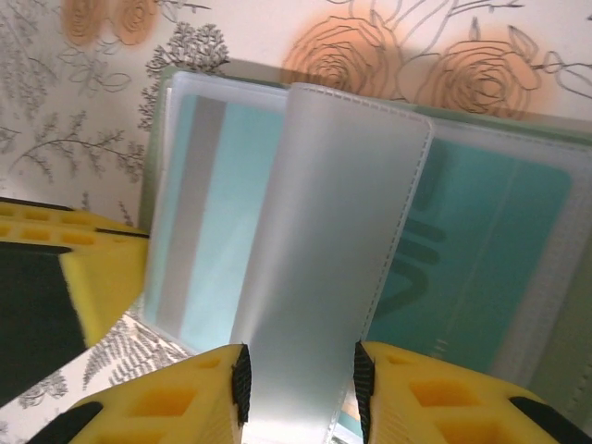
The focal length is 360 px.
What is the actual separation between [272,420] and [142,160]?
0.117 m

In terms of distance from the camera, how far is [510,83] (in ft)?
0.292

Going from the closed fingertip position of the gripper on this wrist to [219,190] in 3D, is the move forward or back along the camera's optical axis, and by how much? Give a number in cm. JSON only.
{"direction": "forward", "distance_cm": 2.9}

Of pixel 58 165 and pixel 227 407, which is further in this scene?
pixel 58 165

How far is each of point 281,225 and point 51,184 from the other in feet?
0.543

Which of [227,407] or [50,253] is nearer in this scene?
[227,407]

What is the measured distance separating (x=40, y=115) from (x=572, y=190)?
9.60 inches

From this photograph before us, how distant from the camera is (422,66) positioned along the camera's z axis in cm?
9.9

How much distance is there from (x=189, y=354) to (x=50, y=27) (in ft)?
0.613

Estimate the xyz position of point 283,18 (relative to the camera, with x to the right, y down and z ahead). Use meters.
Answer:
(-0.005, -0.068, 0.121)

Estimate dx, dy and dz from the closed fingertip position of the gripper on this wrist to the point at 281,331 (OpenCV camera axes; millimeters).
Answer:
(-6, -5, 8)

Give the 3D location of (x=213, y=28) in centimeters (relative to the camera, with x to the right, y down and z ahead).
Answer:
(-3.2, -7.3, 13.6)

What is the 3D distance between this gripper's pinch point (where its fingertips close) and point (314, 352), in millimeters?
8

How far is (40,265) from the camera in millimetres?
104

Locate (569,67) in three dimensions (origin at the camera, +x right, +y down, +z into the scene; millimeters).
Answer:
(63, -36, 83)

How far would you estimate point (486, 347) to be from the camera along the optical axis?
8.8 cm

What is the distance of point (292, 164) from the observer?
9.5 cm

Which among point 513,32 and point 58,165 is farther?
point 58,165

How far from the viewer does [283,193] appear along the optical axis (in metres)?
0.097

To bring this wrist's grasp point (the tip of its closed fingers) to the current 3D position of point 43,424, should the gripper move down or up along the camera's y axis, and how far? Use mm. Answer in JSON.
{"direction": "down", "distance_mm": 84}

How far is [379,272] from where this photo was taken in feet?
0.313

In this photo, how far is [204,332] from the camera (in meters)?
0.127

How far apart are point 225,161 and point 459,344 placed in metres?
0.088

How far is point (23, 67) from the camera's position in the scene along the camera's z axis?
8.17 inches

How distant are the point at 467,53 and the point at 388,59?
21 mm

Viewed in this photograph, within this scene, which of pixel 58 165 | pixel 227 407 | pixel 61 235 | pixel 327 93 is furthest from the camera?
pixel 58 165

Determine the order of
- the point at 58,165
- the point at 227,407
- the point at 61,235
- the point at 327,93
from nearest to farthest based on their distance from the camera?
the point at 227,407 → the point at 327,93 → the point at 61,235 → the point at 58,165
